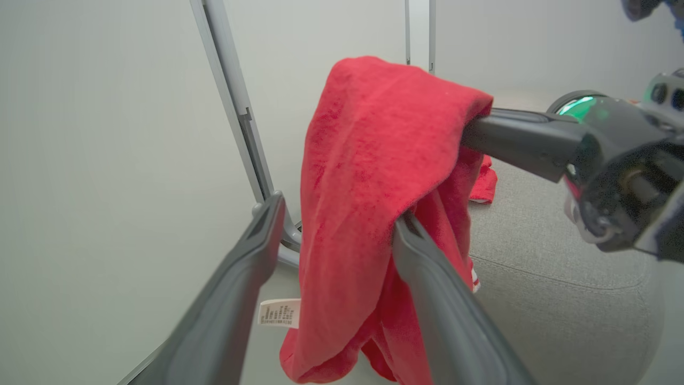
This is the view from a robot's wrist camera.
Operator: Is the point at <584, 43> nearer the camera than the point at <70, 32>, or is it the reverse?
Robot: point at <70, 32>
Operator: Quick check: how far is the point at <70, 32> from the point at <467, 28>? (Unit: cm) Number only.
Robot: 140.4
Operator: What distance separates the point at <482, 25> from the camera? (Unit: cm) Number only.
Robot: 116.5
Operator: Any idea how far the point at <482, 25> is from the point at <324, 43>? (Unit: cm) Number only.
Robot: 80.1
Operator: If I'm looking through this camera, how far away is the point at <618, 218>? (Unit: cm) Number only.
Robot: 9.6
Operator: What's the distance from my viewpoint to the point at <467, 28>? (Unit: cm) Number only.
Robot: 121.0
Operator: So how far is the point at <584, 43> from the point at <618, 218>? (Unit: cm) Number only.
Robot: 132.3
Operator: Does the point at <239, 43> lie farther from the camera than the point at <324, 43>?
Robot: Nope.
